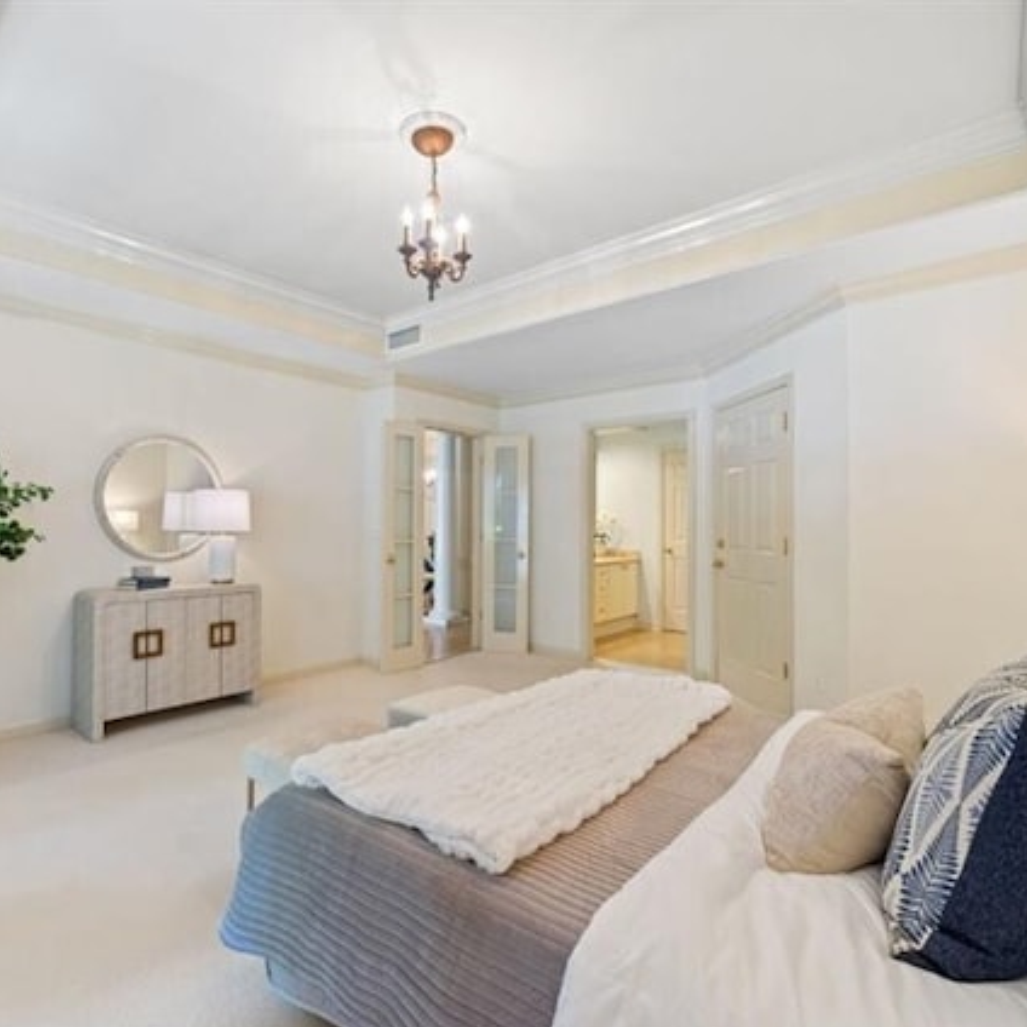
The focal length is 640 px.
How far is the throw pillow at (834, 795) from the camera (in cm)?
116.6
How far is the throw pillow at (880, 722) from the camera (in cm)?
140.4
